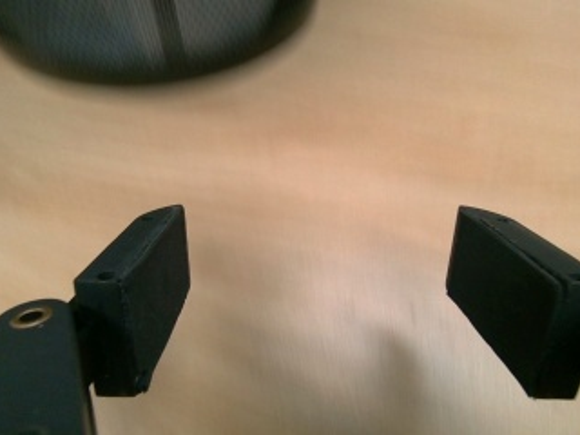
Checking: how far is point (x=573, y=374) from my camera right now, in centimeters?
7.0

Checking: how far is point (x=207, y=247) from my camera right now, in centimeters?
15.4

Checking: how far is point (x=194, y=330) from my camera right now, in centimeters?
13.6

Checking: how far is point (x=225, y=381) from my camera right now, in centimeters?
12.7

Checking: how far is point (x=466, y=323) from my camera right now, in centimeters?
14.0

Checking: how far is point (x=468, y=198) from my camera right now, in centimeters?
17.1

